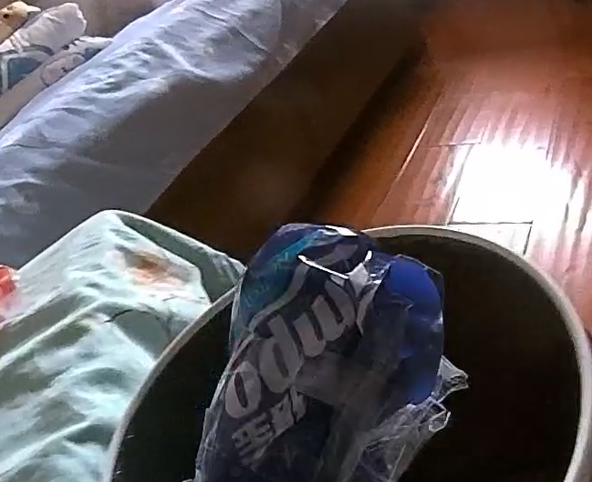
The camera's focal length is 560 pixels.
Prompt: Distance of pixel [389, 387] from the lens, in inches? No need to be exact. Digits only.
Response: 4

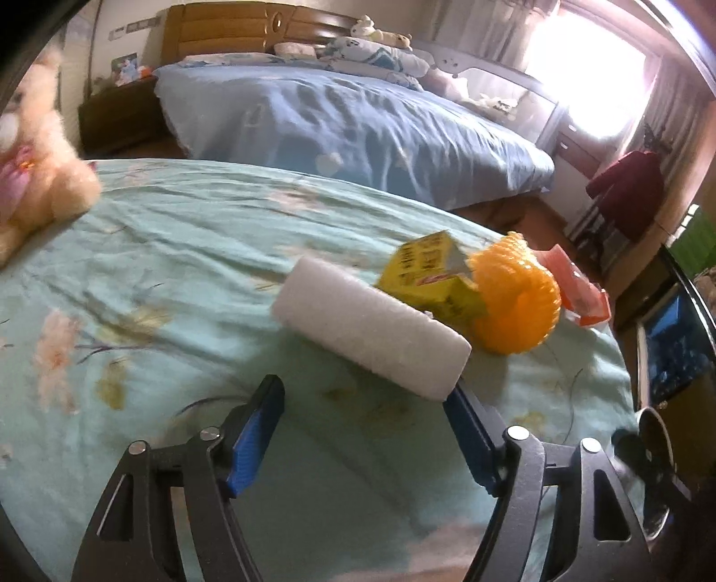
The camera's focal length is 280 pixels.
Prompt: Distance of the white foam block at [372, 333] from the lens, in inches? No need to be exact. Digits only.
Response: 4

